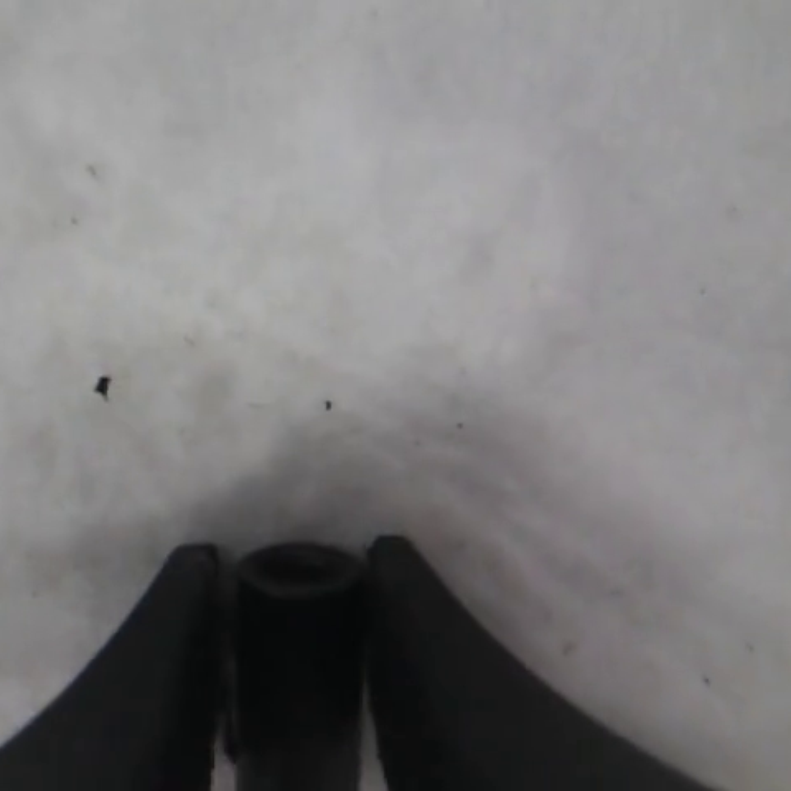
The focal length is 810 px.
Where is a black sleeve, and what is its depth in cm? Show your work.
Pixel: (294, 646)
Edge pixels: (234, 666), (363, 666)
Span in pixels = 363 - 234 = 129 px
True span ≈ 1.7 cm
Distance = focal length * true span / span in pixels = 810 * 1.7 / 129 = 10.7 cm
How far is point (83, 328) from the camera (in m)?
0.11
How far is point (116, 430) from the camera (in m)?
0.11
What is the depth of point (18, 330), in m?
0.11
